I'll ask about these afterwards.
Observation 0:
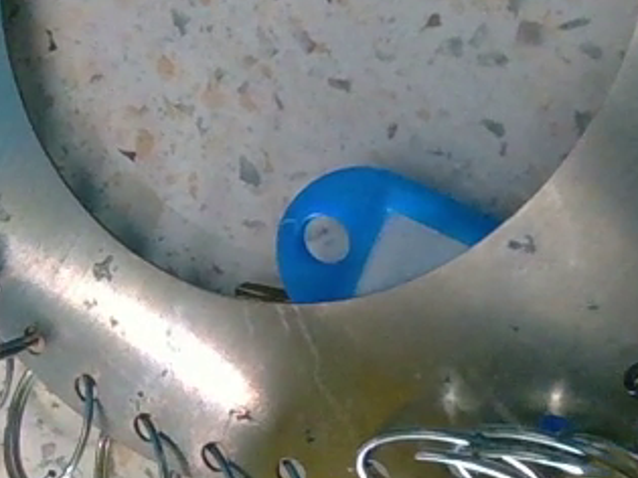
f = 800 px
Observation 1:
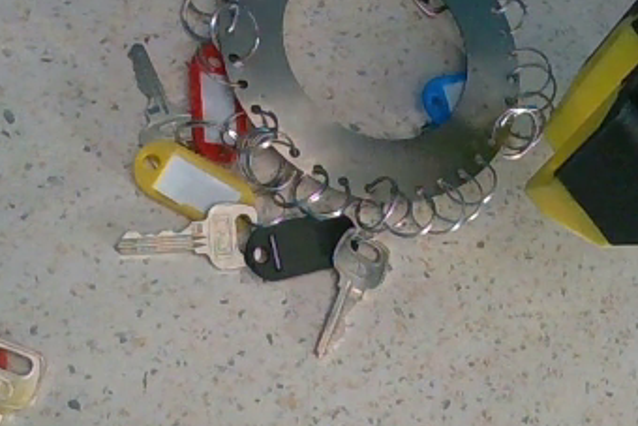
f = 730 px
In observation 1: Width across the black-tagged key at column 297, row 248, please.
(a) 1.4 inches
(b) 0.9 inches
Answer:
(b)
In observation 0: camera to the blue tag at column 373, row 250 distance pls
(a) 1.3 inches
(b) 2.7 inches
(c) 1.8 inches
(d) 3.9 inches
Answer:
(d)
